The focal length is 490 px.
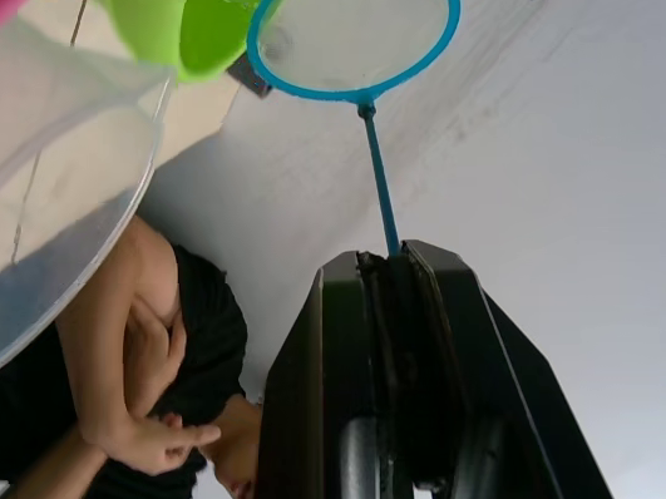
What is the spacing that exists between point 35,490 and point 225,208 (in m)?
0.530

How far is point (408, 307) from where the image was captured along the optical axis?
0.075m

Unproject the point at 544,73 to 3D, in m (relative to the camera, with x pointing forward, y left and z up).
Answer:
(0.575, -0.250, 0.207)

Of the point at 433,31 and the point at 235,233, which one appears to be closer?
the point at 433,31

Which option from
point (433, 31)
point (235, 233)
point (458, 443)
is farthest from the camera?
point (235, 233)

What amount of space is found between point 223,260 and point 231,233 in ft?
0.188

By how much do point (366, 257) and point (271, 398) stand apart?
1.37 inches

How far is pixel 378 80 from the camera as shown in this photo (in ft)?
0.518

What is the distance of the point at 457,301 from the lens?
69 millimetres

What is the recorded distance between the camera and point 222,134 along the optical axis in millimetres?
753

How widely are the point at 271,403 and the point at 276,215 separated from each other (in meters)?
0.745

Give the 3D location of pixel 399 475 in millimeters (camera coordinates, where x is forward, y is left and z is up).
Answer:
(65, -9, -30)

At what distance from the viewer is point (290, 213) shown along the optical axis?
0.790m

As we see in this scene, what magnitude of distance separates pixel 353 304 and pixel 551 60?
603 mm

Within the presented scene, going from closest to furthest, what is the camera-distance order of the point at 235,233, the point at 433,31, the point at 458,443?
the point at 458,443 → the point at 433,31 → the point at 235,233

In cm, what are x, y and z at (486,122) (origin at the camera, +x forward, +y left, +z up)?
(62.1, -19.3, 16.1)

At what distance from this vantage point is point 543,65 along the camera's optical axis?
572 mm

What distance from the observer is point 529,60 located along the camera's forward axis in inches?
22.61

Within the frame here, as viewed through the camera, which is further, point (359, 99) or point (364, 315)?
point (359, 99)

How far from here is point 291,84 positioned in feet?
0.508

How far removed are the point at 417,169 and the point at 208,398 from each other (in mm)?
506

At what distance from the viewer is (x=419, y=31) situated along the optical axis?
15.9cm

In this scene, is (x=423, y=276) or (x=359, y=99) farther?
(x=359, y=99)
